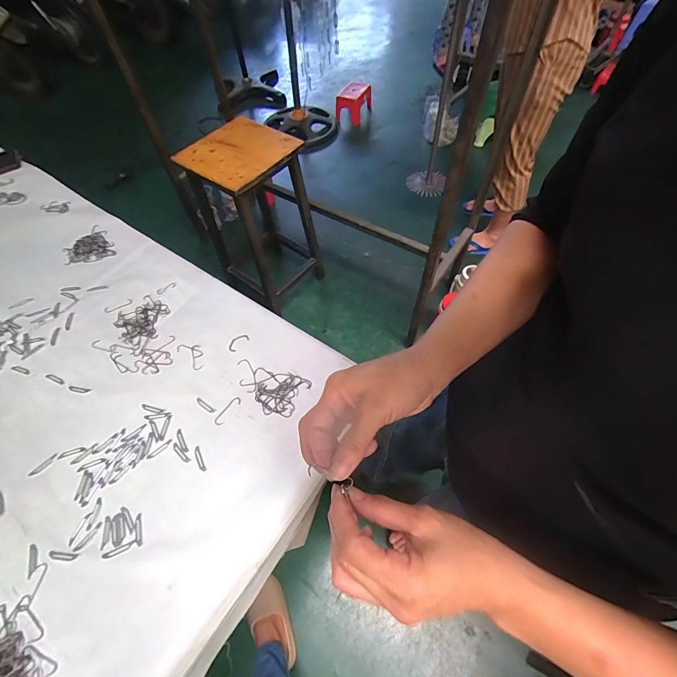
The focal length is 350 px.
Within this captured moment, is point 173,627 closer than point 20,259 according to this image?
Yes

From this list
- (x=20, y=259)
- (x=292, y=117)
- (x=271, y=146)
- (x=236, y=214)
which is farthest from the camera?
(x=292, y=117)

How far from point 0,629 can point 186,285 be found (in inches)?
17.75

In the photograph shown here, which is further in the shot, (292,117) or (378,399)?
(292,117)

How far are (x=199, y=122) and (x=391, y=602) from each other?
112.36 inches

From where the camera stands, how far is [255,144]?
43.19 inches

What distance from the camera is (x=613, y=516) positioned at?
0.231 m

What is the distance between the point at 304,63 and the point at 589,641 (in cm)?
266.9

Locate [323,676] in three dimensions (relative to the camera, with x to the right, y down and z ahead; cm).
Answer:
(-3.8, 86.2, 89.4)

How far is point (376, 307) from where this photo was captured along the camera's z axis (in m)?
1.537

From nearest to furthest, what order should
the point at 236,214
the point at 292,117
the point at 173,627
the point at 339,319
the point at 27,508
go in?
the point at 173,627, the point at 27,508, the point at 339,319, the point at 236,214, the point at 292,117

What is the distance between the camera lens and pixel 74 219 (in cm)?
68.2

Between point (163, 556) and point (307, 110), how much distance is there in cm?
252.9

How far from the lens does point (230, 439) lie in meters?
0.440

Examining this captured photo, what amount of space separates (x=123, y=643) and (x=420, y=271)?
1.501 m

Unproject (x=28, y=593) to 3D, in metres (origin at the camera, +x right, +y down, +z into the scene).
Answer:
(-0.320, 0.263, 0.361)

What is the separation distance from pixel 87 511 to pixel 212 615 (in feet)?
0.613

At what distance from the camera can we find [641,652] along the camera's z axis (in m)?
0.194

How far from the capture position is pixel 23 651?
0.334m

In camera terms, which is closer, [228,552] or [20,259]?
[228,552]

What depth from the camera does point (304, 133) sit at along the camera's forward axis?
86.14 inches

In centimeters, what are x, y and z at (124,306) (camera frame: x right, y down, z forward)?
(-34.2, -5.1, 55.9)

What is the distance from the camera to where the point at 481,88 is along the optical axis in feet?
1.965
